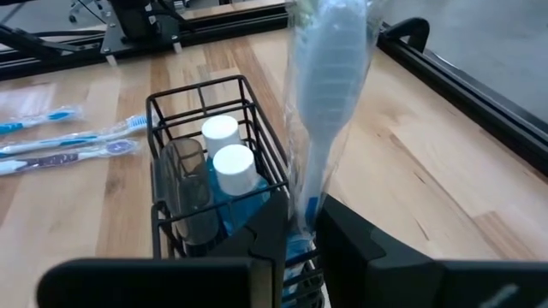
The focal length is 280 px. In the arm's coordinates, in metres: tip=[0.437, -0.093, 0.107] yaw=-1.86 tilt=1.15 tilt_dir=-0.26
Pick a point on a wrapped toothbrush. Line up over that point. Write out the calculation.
Wrapped toothbrush: pixel (324, 94)
Going straight down, the gripper lands at: (300, 303)
Offset right in the picture ~ 0.005 m
Offset up in the picture ~ -0.007 m (measured in the arm's xy plane; from this camera angle, the point appears above the landing spot)
Picture right, in the arm's axes = (cos(yaw), sin(yaw)) = (cos(-1.86), sin(-1.86)) = (-0.285, -0.958)
Picture up, in the arm's axes = (-sin(yaw), cos(yaw)) = (0.958, -0.285)
Move = offset right * picture right + offset up * picture up = 0.005 * (-0.285, -0.958) + (-0.007) * (0.958, -0.285) = (-0.008, -0.003) m
Goal = tip + move = (0.437, -0.093) + (-0.008, -0.003) = (0.429, -0.096) m
Length of the move = sqrt((-0.008)**2 + (-0.003)**2) = 0.009 m
Lined up before the move (within 0.02 m)? 0.009 < 0.02, so yes
